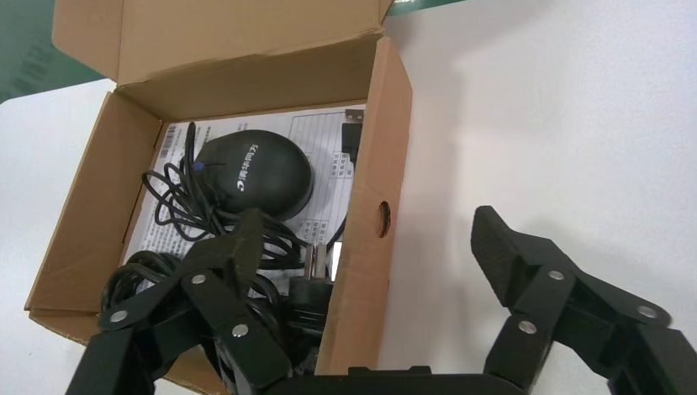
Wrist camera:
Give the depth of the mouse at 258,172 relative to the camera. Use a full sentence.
The distance from the camera to the mouse at 258,172 is 19.5 centimeters.

